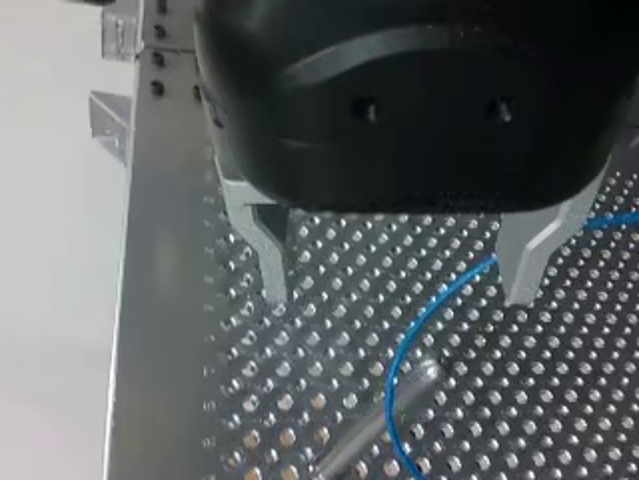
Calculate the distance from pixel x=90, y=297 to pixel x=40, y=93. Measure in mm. Close to 196 mm.
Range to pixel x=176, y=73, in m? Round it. Maybe 0.47 m.
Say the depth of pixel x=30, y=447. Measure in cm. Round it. Around 31 cm.
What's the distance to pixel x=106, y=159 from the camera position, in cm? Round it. Roughly 48 cm.
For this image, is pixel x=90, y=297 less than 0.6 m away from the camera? Yes
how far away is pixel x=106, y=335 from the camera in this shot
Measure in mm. The depth is 375 mm.
